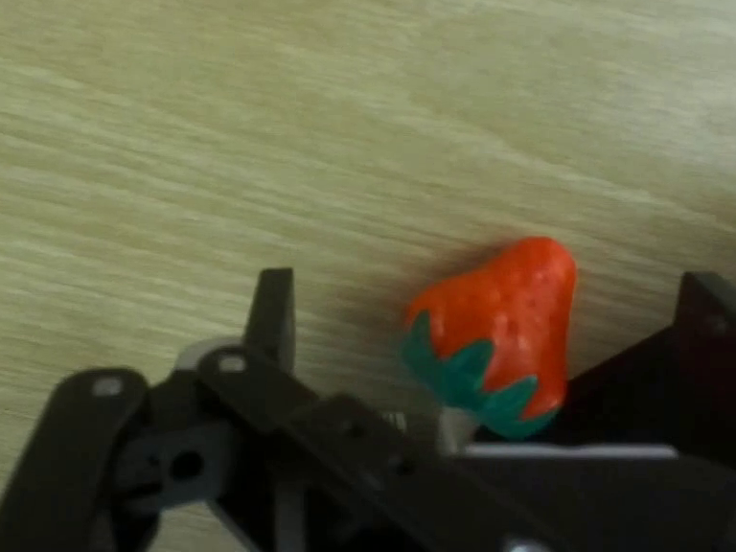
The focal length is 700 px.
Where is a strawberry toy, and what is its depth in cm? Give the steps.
Location: (487, 320)
Edge pixels: (478, 419), (494, 257)
Size in pixels = √((494 − 478)² + (419 − 257)²) = 163 px
Actual size ≈ 4.0 cm
Depth = focal length × actual size / size in pixels = 700 × 4.0 / 163 = 17.2 cm
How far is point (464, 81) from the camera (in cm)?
18.3
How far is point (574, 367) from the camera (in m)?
0.208
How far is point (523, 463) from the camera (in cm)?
9.5
